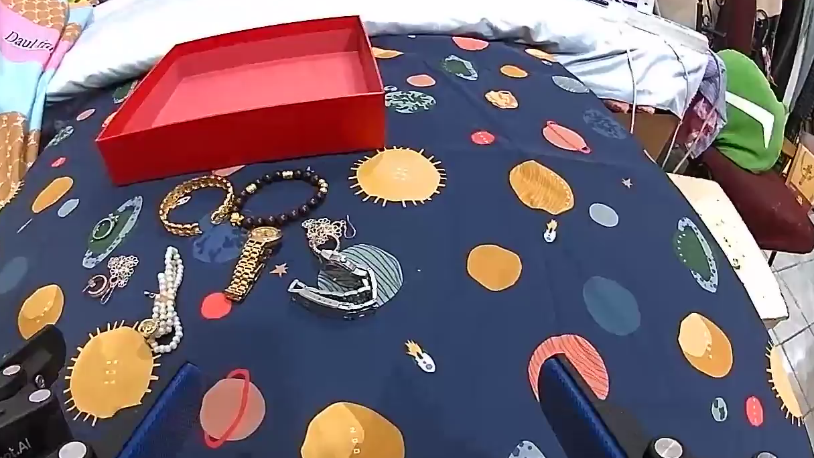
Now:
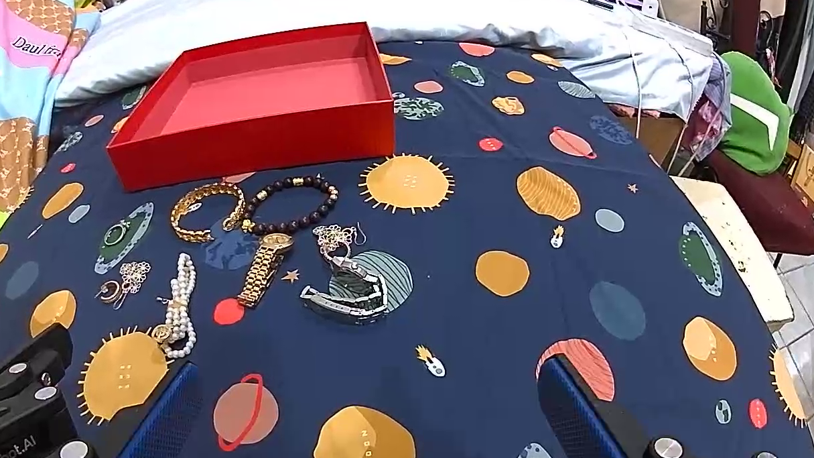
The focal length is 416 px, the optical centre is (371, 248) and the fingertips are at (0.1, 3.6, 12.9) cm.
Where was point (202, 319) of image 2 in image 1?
[189, 313]
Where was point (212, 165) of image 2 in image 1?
[201, 159]
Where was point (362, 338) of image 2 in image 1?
[351, 333]
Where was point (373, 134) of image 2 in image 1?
[364, 127]
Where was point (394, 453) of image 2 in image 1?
[383, 451]
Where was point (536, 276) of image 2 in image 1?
[528, 271]
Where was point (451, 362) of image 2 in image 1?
[441, 358]
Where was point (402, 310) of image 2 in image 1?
[392, 305]
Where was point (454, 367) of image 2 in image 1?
[445, 363]
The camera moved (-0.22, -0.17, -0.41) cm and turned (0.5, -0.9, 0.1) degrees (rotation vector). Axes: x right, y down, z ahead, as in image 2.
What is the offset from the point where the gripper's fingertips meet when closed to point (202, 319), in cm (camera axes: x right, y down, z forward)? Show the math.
In image 1: (189, 313)
Lens distortion: small
Corrected for the turn = (189, 313) rotated by (-0.5, 0.9, -0.1) degrees = (197, 317)
Disparity in x = 197 − 202 = -5 px, too small to triangulate
Depth by eye ≈ 23.4 cm
Right of the camera ≈ -10.2 cm
Down from the camera ≈ 4.3 cm
Offset = (right, down, depth) − fingertips = (-10.2, 4.3, 23.4) − (0.1, 3.6, 12.9) = (-10.3, 0.7, 10.5) cm
Between the fingers? no
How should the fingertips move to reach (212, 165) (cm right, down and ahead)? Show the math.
In image 1: (201, 159)
Lens distortion: small
Corrected for the turn = (201, 159) rotated by (-0.5, 0.9, -0.1) degrees = (209, 164)
Disparity in x = 209 − 212 = -3 px, too small to triangulate
Depth by eye ≈ 31.7 cm
Right of the camera ≈ -13.0 cm
Down from the camera ≈ -6.7 cm
Offset = (right, down, depth) − fingertips = (-13.0, -6.7, 31.7) − (0.1, 3.6, 12.9) = (-13.1, -10.3, 18.8) cm
Between the fingers? no
